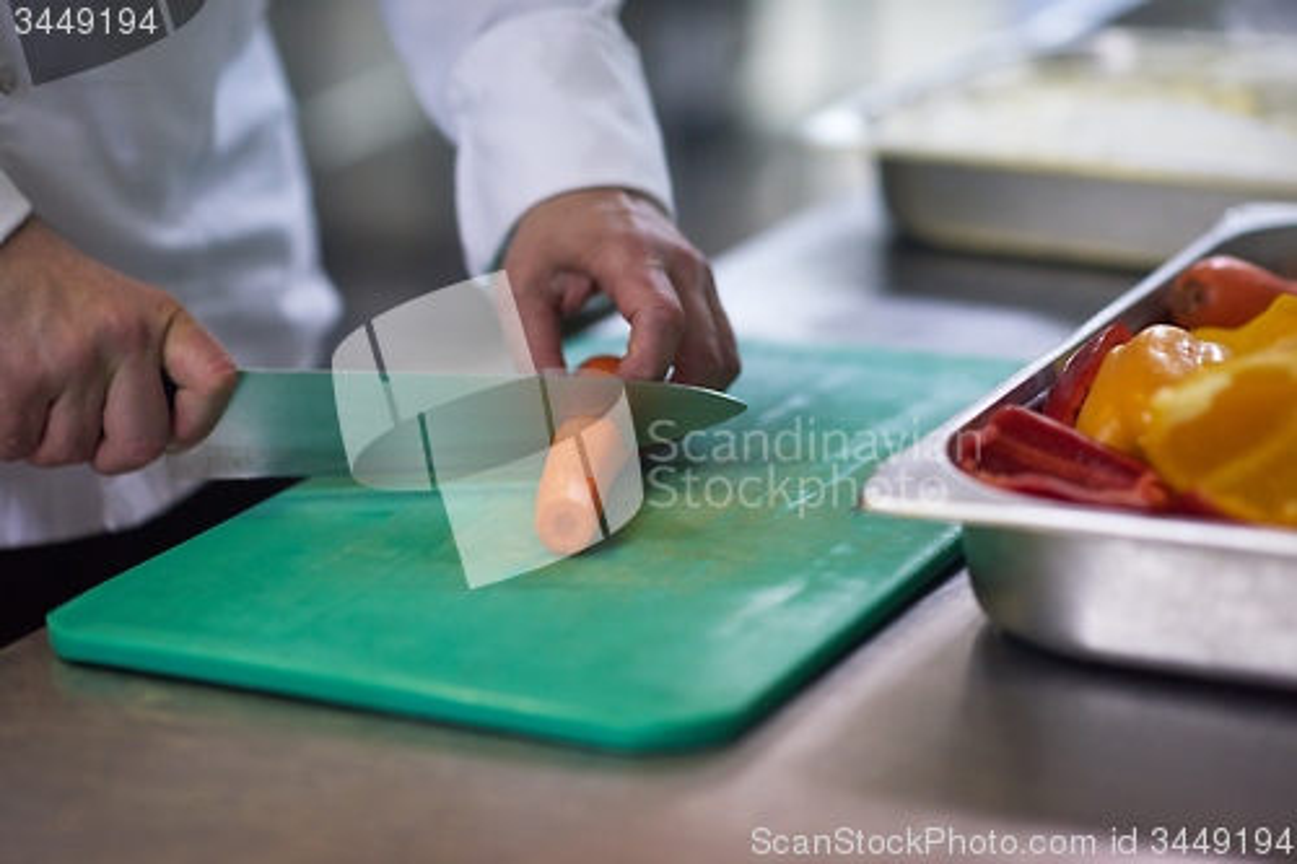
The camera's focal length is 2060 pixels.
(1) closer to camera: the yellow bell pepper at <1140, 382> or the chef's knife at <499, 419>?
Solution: the yellow bell pepper
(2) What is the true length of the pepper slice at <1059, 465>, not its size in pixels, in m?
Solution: 0.083 m
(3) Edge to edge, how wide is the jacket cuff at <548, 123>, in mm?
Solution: 137 mm
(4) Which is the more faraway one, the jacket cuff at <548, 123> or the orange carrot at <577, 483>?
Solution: the jacket cuff
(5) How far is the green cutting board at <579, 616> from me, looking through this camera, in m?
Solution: 0.823 m
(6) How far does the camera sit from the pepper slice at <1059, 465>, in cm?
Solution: 78.0 cm
